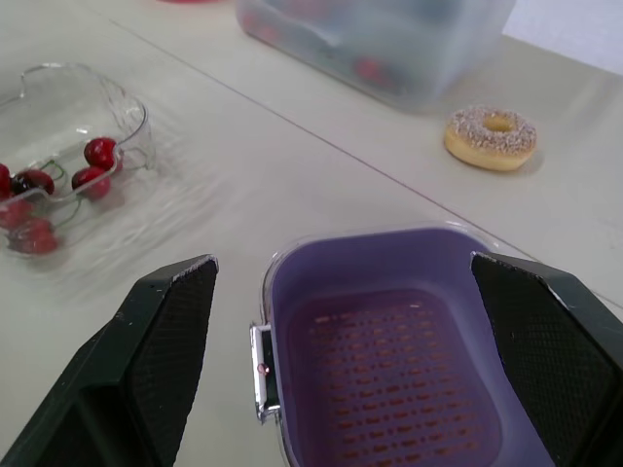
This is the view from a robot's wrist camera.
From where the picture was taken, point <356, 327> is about 0.262 m away.
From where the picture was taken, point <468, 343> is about 0.248 m away.
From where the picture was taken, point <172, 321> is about 0.071 m away.
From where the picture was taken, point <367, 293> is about 0.268 m away.
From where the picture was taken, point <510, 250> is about 0.321 m away.
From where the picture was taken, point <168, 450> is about 0.067 m away.
